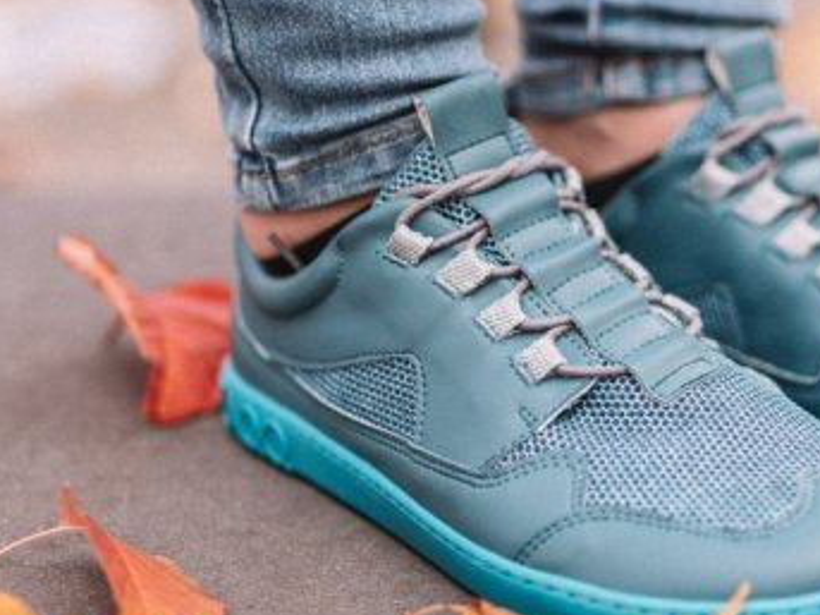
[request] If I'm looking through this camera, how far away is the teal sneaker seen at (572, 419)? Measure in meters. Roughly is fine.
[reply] roughly 0.80 meters
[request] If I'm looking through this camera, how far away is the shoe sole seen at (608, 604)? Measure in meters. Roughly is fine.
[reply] roughly 0.76 meters
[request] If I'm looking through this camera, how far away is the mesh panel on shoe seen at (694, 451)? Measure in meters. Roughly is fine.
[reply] roughly 0.79 meters
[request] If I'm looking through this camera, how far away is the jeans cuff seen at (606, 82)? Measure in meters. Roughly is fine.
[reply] roughly 0.91 meters
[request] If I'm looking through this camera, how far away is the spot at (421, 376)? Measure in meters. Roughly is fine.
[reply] roughly 0.82 meters
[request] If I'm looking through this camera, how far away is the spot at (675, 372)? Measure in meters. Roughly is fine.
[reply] roughly 0.81 meters
